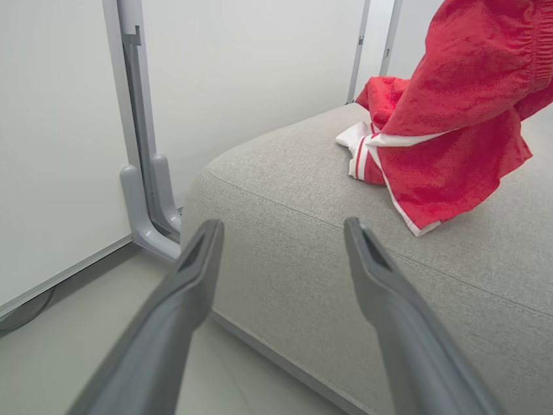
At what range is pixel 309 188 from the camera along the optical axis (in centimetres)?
40.2

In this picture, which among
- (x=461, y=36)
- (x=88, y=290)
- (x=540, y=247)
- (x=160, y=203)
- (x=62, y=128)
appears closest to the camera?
(x=461, y=36)

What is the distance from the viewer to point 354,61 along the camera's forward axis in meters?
1.410

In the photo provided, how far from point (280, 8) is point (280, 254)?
2.623ft

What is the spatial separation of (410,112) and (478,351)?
0.235 meters

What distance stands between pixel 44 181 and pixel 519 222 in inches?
27.77

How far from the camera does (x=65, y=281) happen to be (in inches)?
28.44

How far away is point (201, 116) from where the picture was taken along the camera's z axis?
81.1 centimetres

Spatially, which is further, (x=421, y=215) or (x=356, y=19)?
(x=356, y=19)

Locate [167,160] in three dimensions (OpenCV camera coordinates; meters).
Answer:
(-0.258, -0.114, 0.775)

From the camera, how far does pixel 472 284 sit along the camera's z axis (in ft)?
0.946

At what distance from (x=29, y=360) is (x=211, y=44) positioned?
0.734 m

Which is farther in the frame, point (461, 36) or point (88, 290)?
point (88, 290)

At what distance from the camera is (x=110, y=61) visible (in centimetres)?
57.7

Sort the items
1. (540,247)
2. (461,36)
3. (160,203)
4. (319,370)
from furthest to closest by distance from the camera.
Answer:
(160,203) → (319,370) → (540,247) → (461,36)

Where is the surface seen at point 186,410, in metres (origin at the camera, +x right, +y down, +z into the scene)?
(-0.141, 0.319, 0.504)

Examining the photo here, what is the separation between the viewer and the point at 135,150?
2.272 ft

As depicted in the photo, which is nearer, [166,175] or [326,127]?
[326,127]

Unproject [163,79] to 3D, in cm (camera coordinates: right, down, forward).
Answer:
(-23.9, -27.3, 68.3)

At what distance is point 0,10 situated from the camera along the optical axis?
42.7cm

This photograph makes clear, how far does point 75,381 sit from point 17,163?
14.42 inches

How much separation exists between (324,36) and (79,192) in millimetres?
947

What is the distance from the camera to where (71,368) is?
1.814ft
